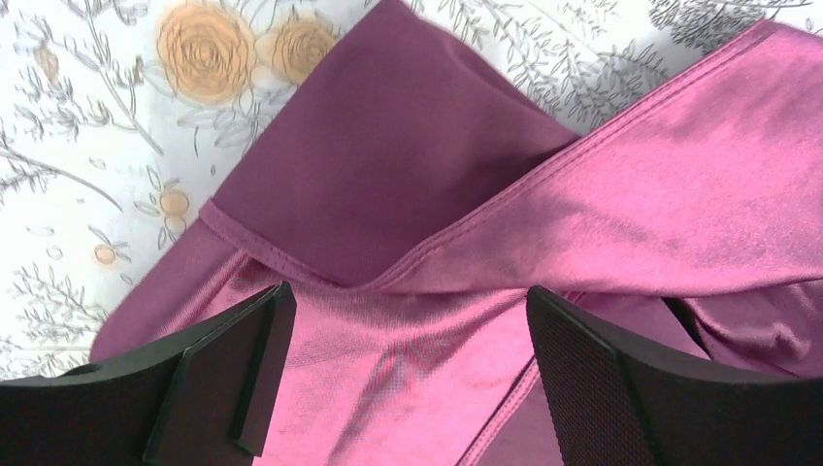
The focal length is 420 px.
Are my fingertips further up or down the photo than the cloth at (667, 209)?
down

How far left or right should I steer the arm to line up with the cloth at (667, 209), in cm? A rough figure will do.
right: 10

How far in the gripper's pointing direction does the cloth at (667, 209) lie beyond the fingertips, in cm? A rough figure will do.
3

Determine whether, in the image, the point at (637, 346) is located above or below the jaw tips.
below

